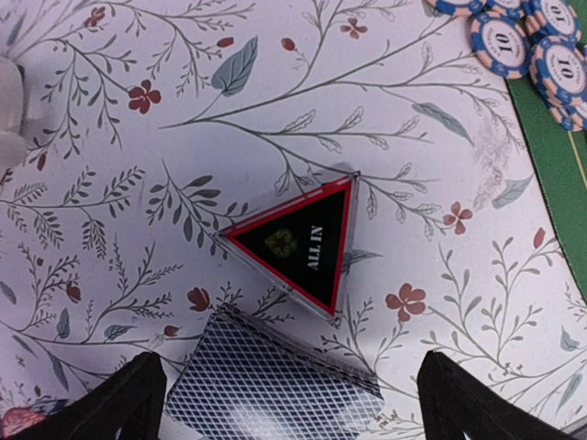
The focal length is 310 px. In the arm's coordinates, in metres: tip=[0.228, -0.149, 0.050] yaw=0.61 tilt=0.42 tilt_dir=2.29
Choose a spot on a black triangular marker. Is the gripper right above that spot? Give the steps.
Black triangular marker: pixel (296, 238)
Going straight down, the gripper lands at: (297, 324)
Gap right in the picture: about 0.001 m
Gap up in the picture: about 0.041 m
Picture right, in the arm's axes = (cos(yaw), sin(yaw)) = (cos(0.61), sin(0.61)) = (0.820, 0.573)
Picture up, in the arm's axes = (-sin(yaw), cos(yaw)) = (-0.573, 0.820)
Move = gap right * picture right + gap up * picture up = 0.001 * (0.820, 0.573) + 0.041 * (-0.573, 0.820) = (-0.023, 0.034) m
Goal = tip + move = (0.228, -0.149) + (-0.023, 0.034) = (0.205, -0.115) m
Distance to move = sqrt((-0.023)^2 + 0.034^2) = 0.041 m
Lined up (within 0.02 m)? 0.041 >= 0.02, so no
